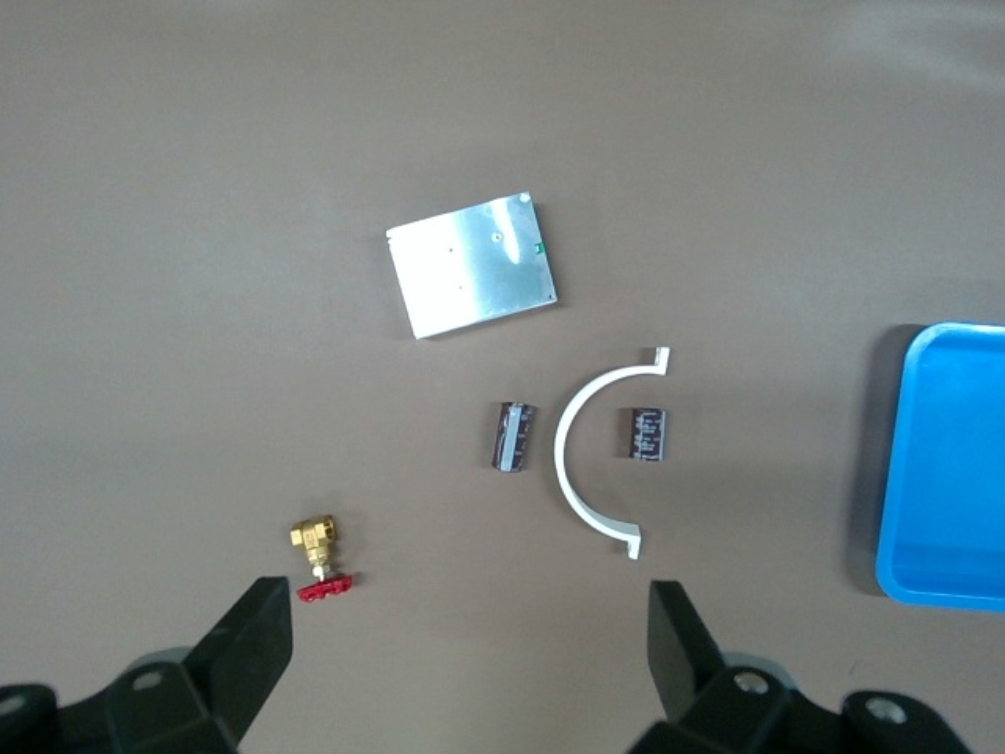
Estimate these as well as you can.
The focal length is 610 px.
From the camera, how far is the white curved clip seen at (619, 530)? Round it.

The white curved clip seen at (619, 530) sits about 0.57 meters away.

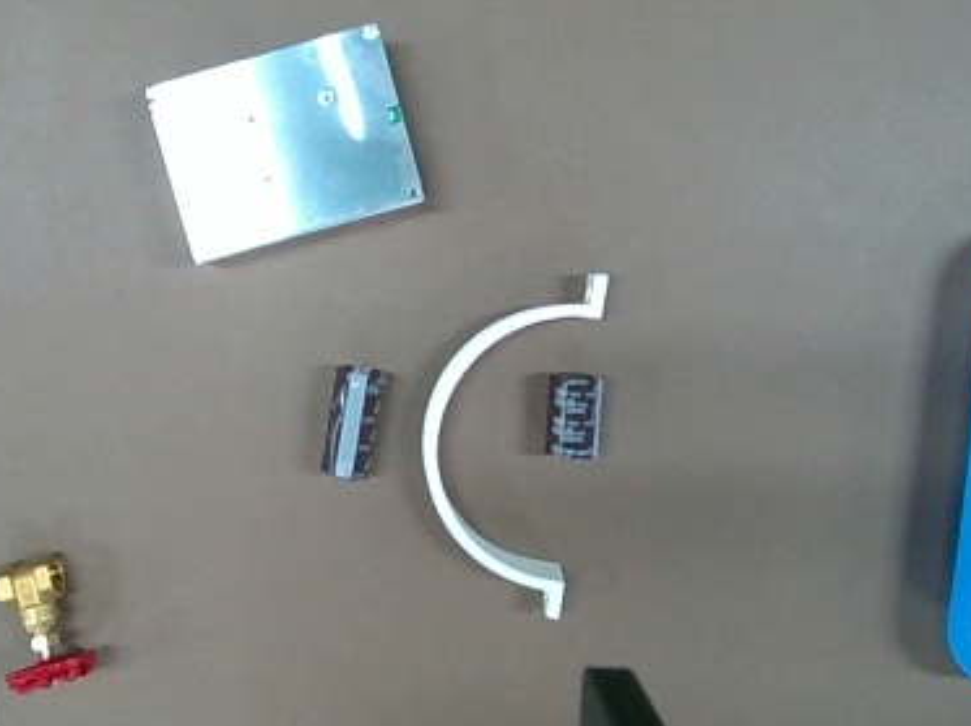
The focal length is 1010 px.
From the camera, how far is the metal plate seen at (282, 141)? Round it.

The metal plate seen at (282, 141) sits about 0.55 meters away.

